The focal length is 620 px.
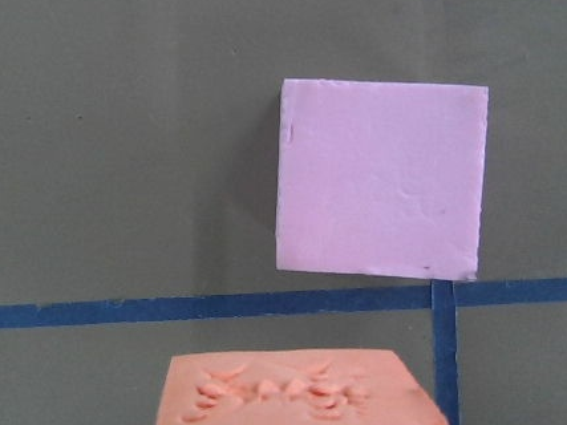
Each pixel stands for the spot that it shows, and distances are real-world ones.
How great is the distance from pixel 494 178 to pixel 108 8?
0.170 metres

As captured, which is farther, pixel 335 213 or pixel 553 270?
pixel 553 270

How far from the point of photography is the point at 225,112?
0.247m

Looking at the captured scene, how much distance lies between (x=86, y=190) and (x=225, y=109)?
0.216ft

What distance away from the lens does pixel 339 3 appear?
0.797ft

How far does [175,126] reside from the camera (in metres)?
0.248

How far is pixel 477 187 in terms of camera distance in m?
0.194

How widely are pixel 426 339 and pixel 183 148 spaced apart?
12.7 cm

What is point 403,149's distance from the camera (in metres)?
0.192

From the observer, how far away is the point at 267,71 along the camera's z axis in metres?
0.246

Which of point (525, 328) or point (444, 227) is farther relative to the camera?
point (525, 328)

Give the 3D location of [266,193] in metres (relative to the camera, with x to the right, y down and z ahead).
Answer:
(-0.007, -0.008, 0.252)

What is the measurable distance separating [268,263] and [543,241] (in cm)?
11.2

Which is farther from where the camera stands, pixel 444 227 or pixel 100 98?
pixel 100 98

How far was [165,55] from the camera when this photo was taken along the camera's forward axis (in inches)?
9.60

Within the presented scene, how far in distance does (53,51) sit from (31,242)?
79mm

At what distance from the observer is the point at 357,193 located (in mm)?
193

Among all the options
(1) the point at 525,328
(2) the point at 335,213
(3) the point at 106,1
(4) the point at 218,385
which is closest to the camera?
(4) the point at 218,385

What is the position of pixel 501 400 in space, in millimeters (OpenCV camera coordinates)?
(90, 78, 266)

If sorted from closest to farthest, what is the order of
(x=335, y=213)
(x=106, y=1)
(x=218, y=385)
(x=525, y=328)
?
(x=218, y=385) → (x=335, y=213) → (x=106, y=1) → (x=525, y=328)

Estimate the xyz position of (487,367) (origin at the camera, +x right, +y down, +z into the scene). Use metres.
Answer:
(0.084, 0.064, 0.264)

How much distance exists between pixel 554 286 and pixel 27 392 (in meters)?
0.223

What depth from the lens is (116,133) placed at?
0.247 m
